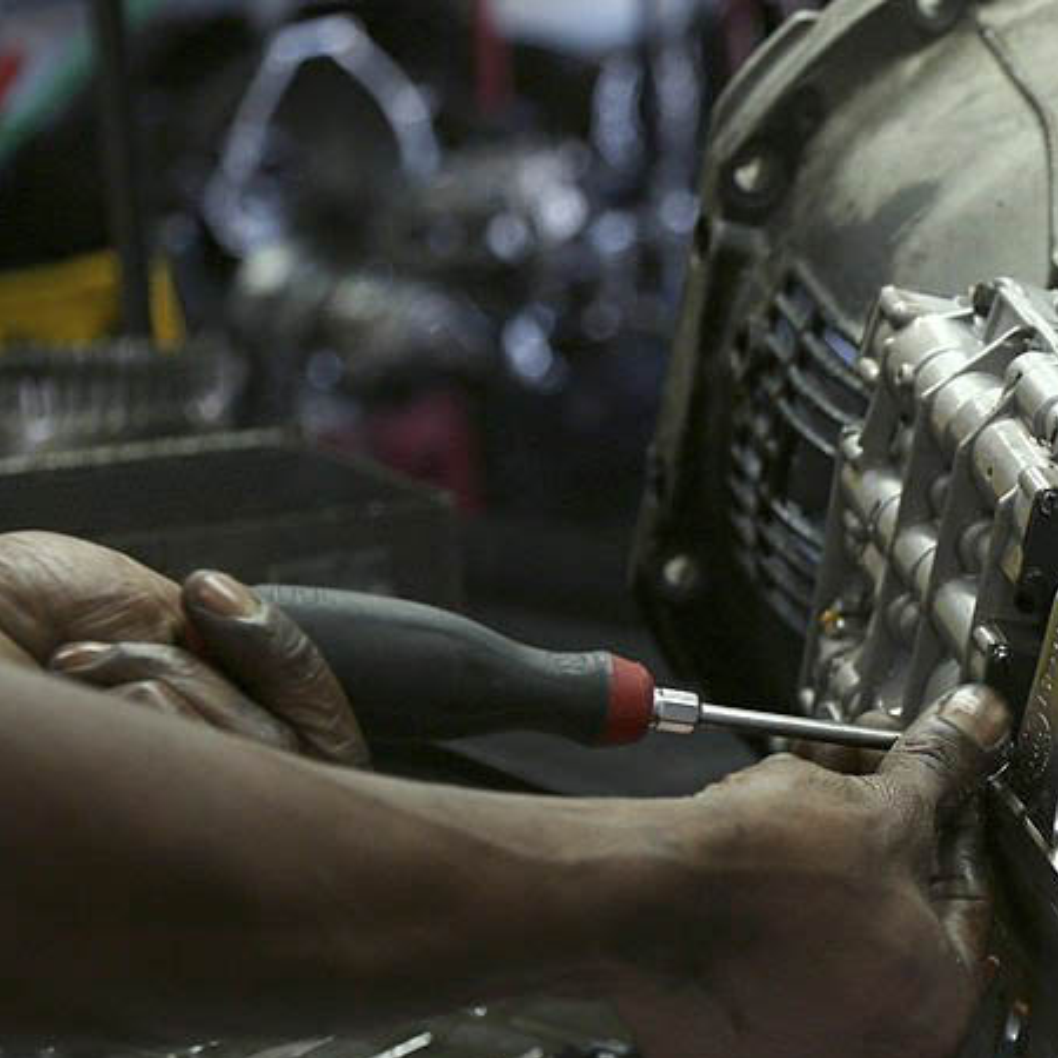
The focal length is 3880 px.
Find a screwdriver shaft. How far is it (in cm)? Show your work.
Pixel: (755, 720)
Endpoints: (652, 706), (892, 739)
Size in the image = √((892 - 652)² + (739 - 706)²) = 242 px
Actual size ≈ 7.3 cm
Depth = focal length · actual size / size in the image = 3880 · 7.3 / 242 = 117.0 cm
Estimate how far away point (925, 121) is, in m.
1.452
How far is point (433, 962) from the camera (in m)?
0.983
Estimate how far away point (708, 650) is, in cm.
158.0
